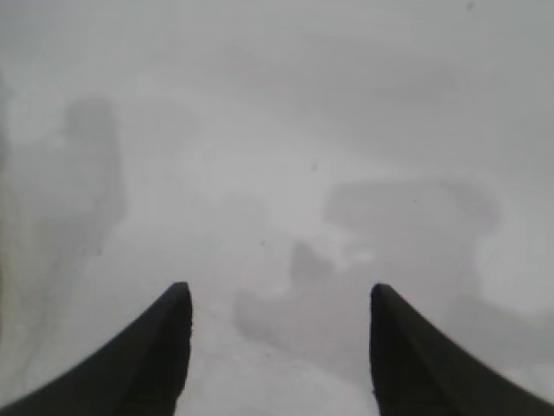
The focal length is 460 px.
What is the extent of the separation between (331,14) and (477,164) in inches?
4.74

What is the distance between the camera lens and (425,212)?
0.790ft

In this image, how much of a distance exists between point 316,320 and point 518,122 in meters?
0.15

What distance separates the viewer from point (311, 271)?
0.25 metres

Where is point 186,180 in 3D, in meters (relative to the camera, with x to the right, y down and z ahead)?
(-0.055, -0.017, 0.280)

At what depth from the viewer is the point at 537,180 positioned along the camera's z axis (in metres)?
0.23

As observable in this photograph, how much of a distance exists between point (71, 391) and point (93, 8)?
308mm

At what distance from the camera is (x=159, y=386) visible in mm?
95

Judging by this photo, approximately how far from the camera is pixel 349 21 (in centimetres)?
26.5

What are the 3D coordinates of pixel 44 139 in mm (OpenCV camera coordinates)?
(-156, -46, 312)

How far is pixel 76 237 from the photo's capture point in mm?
295

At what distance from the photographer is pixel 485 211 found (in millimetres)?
233

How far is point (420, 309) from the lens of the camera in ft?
0.77

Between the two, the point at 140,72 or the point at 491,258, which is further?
the point at 140,72

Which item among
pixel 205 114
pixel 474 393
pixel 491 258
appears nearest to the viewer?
pixel 474 393

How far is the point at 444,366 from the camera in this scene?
0.272ft

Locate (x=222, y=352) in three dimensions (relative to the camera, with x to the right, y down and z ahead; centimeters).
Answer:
(-3.1, 8.1, 26.1)

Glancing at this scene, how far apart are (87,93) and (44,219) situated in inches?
3.45

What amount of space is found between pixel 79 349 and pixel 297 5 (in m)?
0.25

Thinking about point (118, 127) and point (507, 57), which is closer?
point (507, 57)

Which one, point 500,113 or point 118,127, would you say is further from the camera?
point 118,127

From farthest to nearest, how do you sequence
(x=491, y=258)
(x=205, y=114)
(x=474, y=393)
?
(x=205, y=114) → (x=491, y=258) → (x=474, y=393)

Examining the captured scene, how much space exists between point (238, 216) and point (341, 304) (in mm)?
77
